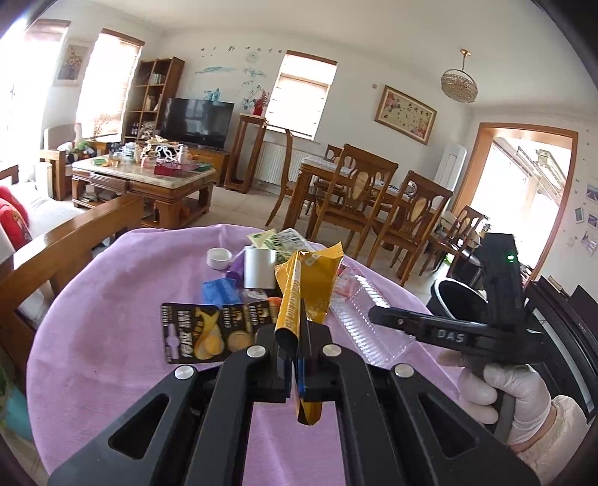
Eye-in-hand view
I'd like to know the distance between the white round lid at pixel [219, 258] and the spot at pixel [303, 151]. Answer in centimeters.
Approximately 338.6 cm.

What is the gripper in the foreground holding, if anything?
A yellow foil wrapper

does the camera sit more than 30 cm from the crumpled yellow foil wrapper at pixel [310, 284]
Nope

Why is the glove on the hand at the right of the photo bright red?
The glove is not red; it is white.

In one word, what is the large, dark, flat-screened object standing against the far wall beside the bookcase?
Television

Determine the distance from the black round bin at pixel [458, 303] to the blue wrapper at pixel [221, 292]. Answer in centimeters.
That's roughly 62.6 cm.

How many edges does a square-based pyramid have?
A square-based pyramid has eight edges.

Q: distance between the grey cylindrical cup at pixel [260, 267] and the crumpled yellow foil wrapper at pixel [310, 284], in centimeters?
About 14.7 cm apart.

